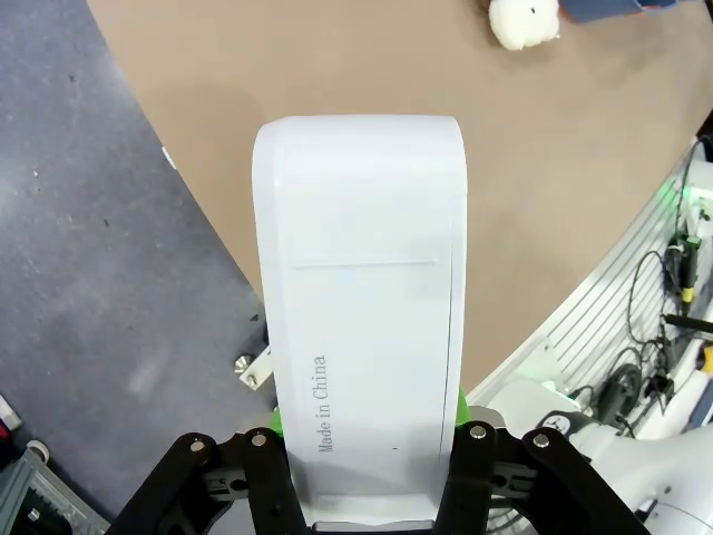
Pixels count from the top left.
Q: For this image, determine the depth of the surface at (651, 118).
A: 42.4 centimetres
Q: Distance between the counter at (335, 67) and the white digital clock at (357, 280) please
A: 22.4 centimetres
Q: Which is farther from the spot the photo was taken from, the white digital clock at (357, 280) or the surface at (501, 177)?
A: The surface at (501, 177)
